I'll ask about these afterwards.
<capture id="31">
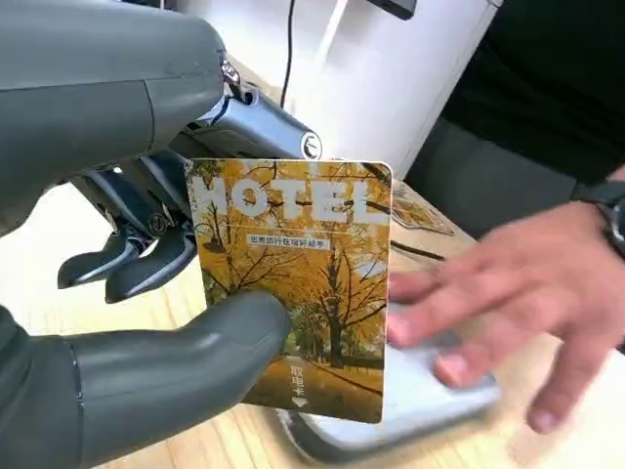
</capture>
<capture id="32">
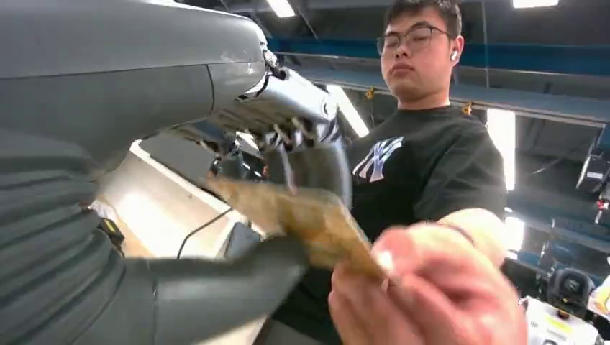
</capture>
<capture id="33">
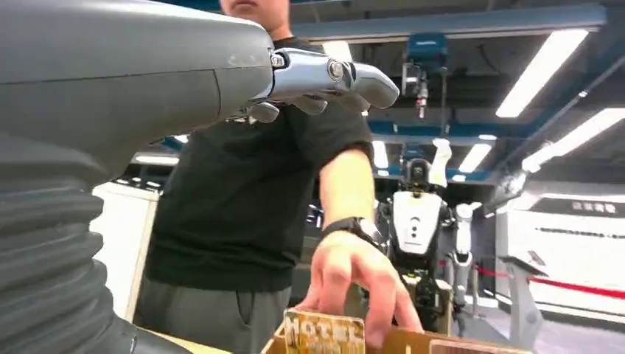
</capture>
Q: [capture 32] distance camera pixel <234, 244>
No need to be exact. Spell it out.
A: fifty centimetres
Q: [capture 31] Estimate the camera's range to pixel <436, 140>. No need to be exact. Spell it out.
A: fifty-seven centimetres
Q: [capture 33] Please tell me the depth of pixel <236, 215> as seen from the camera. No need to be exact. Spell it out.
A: sixty-four centimetres
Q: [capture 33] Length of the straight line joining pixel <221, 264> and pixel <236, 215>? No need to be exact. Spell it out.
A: ten centimetres
